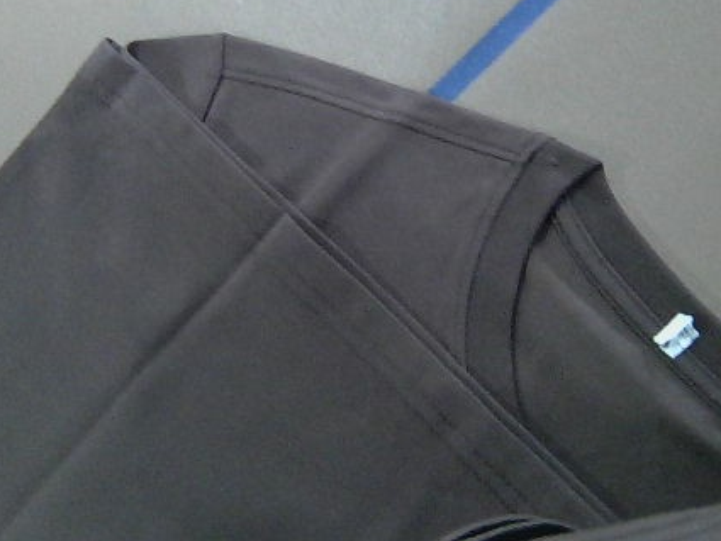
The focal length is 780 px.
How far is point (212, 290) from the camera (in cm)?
31.0
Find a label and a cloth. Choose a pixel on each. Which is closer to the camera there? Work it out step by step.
Label: pixel (679, 334), depth ~ 27.4 cm
Cloth: pixel (280, 319), depth ~ 30.2 cm
Depths: 27.4 < 30.2
Answer: label
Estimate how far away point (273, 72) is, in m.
0.318
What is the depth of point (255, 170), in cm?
31.3
